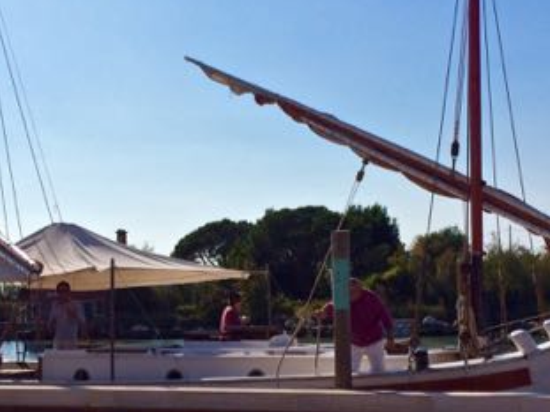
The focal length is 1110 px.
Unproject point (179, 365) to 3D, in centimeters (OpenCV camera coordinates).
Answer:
(-132, 220, 1539)

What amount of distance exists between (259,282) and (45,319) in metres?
29.5

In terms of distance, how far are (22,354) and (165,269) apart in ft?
16.9

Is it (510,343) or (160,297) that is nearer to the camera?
(510,343)

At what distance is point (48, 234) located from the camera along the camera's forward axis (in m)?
17.7

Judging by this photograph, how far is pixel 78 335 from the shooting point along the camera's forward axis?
18062 millimetres

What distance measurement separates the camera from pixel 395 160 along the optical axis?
18246mm

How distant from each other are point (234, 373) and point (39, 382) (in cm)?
266

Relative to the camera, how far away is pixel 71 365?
15.5m

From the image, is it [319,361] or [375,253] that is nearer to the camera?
[319,361]

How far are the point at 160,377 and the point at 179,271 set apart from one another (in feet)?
7.08

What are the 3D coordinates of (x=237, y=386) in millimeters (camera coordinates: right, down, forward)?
(-460, 2227, 13764)

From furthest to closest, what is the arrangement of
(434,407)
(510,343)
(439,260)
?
(439,260) > (510,343) > (434,407)

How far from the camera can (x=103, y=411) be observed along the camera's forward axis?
37.4ft

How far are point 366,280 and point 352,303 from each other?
55.1 m

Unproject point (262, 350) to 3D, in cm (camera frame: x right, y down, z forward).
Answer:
(-19, 217, 1669)

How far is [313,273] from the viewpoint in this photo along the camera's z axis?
248 ft

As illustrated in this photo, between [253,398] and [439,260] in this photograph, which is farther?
[439,260]

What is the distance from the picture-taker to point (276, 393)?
10.7 m

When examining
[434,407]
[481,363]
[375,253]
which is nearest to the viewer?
[434,407]

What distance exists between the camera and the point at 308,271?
7690cm

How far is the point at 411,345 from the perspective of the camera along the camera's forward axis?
1450 cm

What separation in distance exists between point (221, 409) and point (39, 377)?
209 inches
